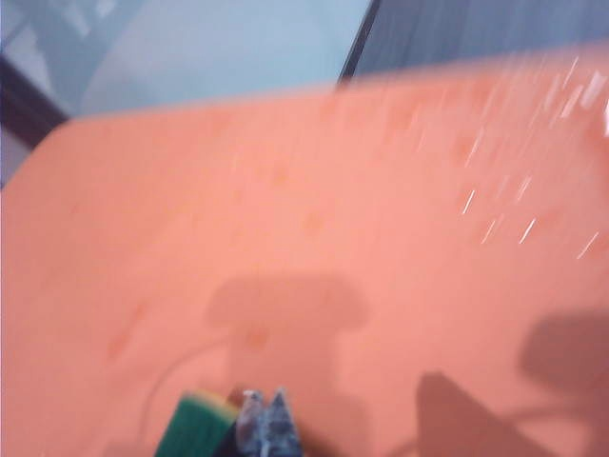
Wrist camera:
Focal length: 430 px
point [507, 50] camera distance	128.6 centimeters.
point [418, 215] distance to camera	23.6 centimeters.
point [68, 389] range from camera	26.8 centimeters.
point [519, 294] distance from viewpoint	19.3 centimeters.
range to point [315, 78]	125.9 centimeters.
point [129, 310] z distance from camera	28.5 centimeters.
